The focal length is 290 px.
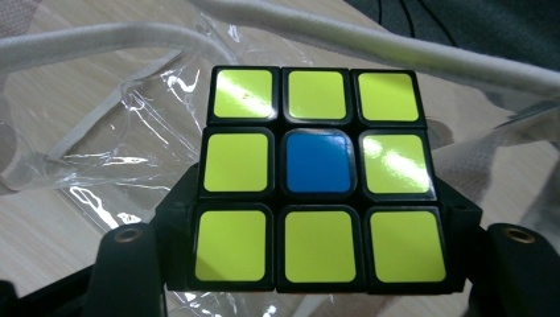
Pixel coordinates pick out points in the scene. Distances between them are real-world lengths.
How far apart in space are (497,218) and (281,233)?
29.8 centimetres

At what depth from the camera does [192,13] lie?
1.007ft

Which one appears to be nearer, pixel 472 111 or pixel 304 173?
pixel 304 173

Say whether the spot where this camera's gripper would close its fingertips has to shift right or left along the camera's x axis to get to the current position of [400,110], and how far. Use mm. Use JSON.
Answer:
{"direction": "right", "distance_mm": 23}

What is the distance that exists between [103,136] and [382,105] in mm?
256

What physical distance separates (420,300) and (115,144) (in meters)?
0.30

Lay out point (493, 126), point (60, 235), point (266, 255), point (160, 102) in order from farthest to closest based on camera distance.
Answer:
point (493, 126), point (160, 102), point (60, 235), point (266, 255)

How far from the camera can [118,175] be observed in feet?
0.81

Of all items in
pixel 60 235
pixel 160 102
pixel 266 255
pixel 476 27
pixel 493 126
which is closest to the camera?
pixel 266 255

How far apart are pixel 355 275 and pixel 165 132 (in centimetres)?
23.9

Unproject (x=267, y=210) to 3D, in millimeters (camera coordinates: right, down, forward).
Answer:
(-3, 12, 67)

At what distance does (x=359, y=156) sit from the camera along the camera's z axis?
73 mm

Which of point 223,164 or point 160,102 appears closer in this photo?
point 223,164

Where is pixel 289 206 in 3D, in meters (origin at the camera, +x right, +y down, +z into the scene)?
(0.003, 0.011, 0.067)

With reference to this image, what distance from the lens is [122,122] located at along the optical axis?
26.1 cm

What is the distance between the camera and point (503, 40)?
1204 millimetres

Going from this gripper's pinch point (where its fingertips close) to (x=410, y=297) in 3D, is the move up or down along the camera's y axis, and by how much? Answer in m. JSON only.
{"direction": "down", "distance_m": 0.109}

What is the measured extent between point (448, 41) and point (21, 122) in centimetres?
138.6

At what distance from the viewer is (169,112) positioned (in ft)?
0.88

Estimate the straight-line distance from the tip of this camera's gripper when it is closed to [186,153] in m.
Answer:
0.17

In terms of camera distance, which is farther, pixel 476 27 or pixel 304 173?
pixel 476 27

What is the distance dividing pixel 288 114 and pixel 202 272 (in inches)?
1.70

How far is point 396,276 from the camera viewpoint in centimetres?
6.2

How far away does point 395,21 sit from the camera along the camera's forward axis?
1.19 meters

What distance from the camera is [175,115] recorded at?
268mm

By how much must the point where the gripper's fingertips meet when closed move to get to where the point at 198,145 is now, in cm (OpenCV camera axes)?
(-8.2, -2.0, 14.9)

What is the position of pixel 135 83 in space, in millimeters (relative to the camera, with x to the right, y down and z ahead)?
(-138, -73, 274)
